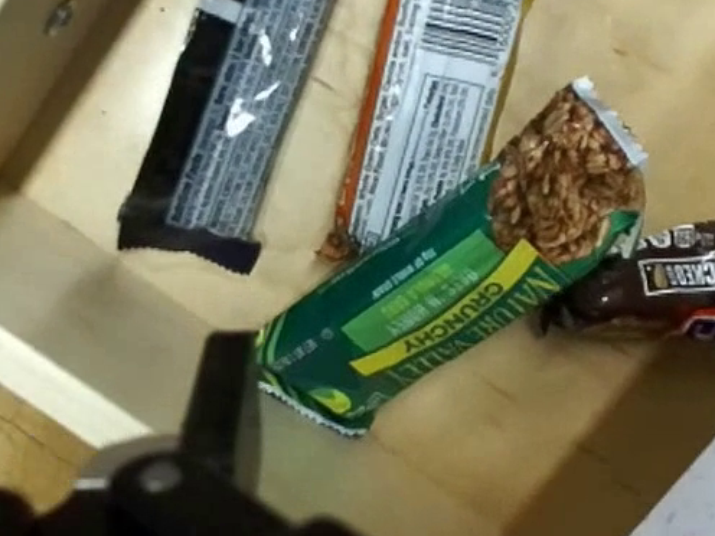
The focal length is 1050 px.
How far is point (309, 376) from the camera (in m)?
0.321
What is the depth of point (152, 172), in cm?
32.3
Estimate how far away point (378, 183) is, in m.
0.312
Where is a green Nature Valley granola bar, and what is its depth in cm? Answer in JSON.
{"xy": [529, 222], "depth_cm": 28.5}
